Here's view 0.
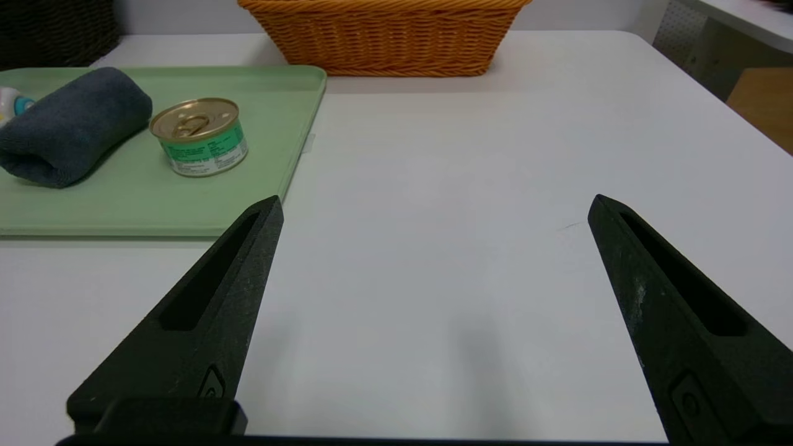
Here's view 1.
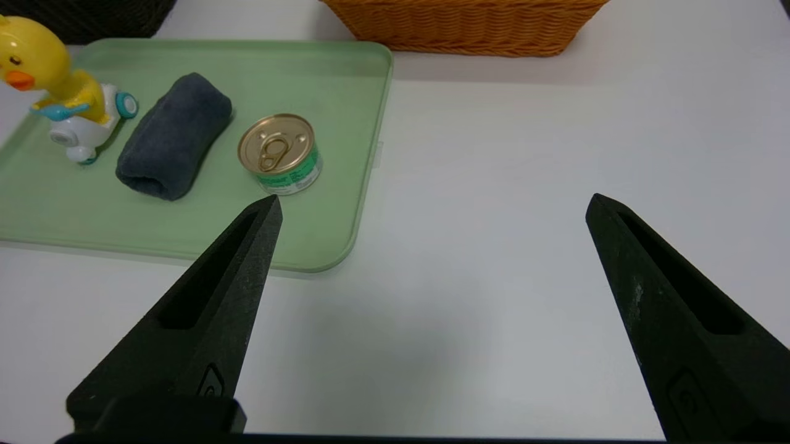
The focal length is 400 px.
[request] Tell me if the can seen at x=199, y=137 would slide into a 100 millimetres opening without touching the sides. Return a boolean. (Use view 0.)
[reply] True
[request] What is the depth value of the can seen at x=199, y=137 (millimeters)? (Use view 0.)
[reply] It's 288 millimetres away.
